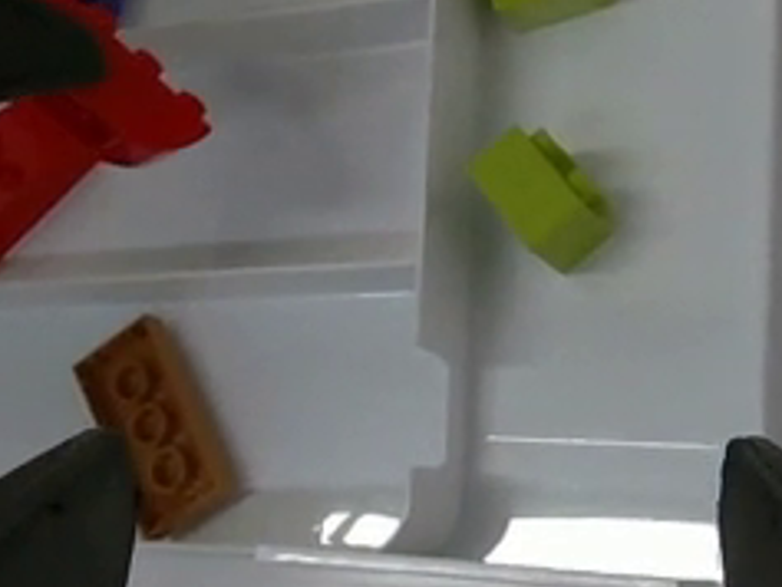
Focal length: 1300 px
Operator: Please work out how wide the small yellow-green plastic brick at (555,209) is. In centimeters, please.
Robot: approximately 2.3 cm
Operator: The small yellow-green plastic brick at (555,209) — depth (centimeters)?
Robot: approximately 34.5 cm
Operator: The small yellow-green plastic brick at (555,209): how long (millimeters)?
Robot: approximately 40 mm
